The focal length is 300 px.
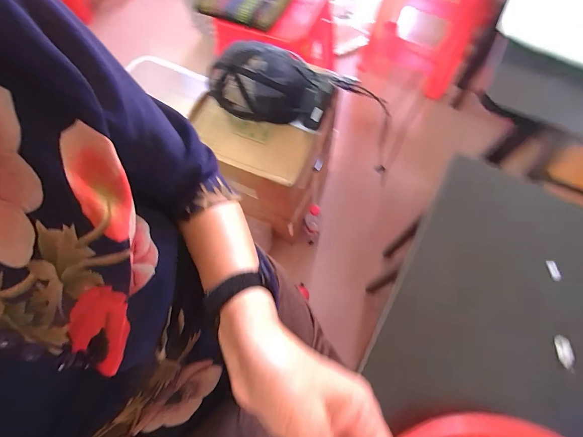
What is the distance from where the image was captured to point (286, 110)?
0.663 metres

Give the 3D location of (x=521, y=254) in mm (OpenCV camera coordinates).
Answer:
(270, 42, 347)

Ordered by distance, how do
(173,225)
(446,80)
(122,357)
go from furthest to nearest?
(446,80) → (173,225) → (122,357)

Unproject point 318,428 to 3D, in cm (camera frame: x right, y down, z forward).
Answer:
(1.5, 11.8, 16.6)

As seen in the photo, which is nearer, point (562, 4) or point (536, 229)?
point (536, 229)

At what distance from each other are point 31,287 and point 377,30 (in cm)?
156.3

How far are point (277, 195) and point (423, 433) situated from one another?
627 mm

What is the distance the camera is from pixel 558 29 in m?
0.506

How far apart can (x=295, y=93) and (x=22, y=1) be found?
58.6cm

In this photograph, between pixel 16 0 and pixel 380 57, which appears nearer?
pixel 16 0

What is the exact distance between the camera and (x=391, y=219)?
1.075m

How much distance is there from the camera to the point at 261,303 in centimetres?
22.0

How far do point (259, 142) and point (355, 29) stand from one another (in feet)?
3.352

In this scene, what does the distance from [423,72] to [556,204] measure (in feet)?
3.308

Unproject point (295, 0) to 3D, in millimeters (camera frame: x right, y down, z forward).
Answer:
(12, -644, 873)

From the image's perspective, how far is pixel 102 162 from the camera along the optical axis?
18.8cm

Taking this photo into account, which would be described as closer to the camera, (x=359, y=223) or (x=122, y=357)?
(x=122, y=357)

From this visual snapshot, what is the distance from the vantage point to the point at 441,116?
1.263m

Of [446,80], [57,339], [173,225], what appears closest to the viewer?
[57,339]

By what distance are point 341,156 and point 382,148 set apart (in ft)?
0.523

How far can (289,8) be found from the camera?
0.812 metres

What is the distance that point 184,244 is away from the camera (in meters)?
0.301

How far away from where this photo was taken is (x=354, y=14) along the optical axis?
1.346 m
